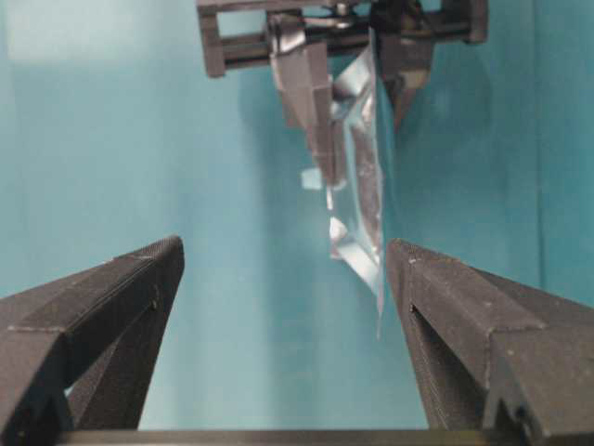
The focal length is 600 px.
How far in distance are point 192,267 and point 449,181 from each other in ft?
0.60

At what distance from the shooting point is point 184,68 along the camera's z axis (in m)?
0.39

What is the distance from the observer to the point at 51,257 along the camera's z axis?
39.6 centimetres

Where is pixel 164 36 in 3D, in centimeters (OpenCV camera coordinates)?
(-8.2, -12.5, 38.7)

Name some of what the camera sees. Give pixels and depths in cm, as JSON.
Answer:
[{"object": "bag", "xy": [357, 177], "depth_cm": 29.2}]

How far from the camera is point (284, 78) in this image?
29.9 cm

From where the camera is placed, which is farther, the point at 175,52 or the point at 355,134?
the point at 175,52

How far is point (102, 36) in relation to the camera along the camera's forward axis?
1.262 ft

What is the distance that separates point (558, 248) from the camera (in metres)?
0.42

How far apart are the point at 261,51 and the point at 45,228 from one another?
0.634 feet

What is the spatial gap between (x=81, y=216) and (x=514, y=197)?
0.29 meters

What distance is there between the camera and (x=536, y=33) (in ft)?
1.32

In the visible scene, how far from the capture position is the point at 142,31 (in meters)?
0.39

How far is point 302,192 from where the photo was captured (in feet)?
1.32

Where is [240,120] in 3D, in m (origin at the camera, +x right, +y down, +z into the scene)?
(-0.034, -0.073, 0.396)

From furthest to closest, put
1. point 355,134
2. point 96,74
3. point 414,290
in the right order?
point 96,74 > point 355,134 > point 414,290

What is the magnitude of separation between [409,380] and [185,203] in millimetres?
196

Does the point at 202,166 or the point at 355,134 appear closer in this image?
the point at 355,134
